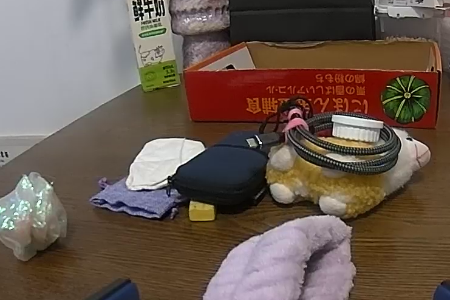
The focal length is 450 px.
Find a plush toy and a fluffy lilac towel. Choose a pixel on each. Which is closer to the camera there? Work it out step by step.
Plush toy: pixel (345, 195), depth ≈ 33.1 cm
Fluffy lilac towel: pixel (274, 299), depth ≈ 20.6 cm
Comparison: 20.6 < 33.1
Closer: fluffy lilac towel
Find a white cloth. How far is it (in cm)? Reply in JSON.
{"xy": [160, 156], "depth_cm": 45.6}
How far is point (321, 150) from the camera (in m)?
0.331
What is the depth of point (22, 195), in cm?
31.2
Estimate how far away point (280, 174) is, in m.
0.367
